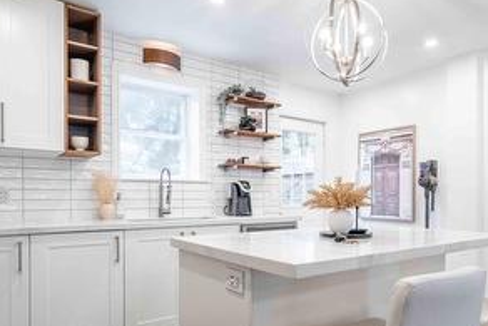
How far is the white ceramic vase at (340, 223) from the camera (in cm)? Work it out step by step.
Edge pixels: (327, 220), (353, 220)
Physical size ≈ 13.5 cm
Size in pixels = 353 − 327 = 26 px
Focal length ≈ 370 px
Distance = focal length × physical size / size in pixels = 370 × 13.5 / 26 = 192.1 cm
